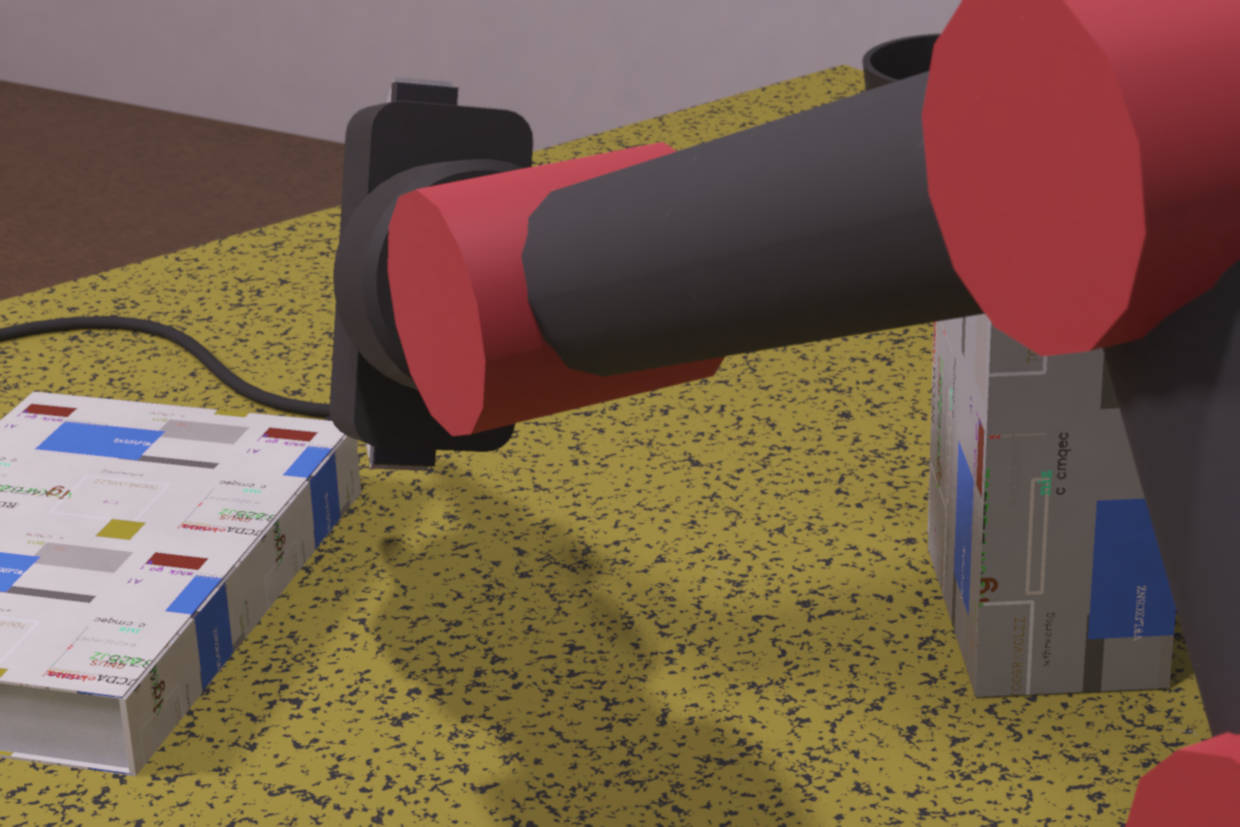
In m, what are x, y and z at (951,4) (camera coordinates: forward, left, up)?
(3.300, -0.449, 0.554)

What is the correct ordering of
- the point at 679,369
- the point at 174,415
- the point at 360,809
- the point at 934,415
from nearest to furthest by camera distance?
the point at 679,369
the point at 360,809
the point at 934,415
the point at 174,415

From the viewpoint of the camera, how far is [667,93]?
359.5 cm

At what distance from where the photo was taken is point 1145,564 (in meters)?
0.729

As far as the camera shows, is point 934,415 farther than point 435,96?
Yes

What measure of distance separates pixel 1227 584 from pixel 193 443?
1.762 feet

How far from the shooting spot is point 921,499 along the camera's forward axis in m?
0.866

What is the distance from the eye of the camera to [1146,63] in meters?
0.365

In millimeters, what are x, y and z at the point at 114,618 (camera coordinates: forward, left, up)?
(751, 155, -63)

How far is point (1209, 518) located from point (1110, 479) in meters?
0.336

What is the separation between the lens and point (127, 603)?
2.490 feet

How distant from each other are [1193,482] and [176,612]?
17.15 inches

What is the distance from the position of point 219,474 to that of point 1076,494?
0.975 ft

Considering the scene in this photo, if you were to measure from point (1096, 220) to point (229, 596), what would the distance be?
0.456 m

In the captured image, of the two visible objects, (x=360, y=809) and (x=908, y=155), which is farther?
(x=360, y=809)

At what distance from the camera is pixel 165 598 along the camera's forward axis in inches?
29.96

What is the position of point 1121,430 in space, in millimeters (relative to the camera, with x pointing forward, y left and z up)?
(709, -146, -5)

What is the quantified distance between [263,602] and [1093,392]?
28.2cm

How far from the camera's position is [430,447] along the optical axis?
716 millimetres

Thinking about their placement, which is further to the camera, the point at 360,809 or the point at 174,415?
the point at 174,415

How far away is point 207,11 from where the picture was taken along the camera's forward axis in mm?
4002

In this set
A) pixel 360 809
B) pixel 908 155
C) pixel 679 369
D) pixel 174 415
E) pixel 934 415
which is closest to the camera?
pixel 908 155

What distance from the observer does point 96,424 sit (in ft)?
2.874
